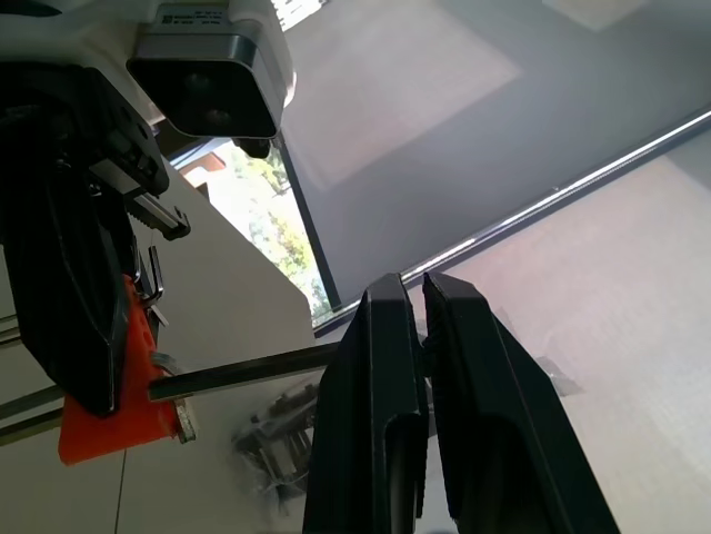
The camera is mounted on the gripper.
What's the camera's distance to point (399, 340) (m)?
0.070 meters.
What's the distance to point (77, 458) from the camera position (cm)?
10.8 centimeters.
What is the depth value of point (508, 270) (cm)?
75.5 centimeters.
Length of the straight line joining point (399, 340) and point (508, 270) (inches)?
28.9 inches.
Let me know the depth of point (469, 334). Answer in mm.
71 millimeters.
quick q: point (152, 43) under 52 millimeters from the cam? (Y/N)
N.
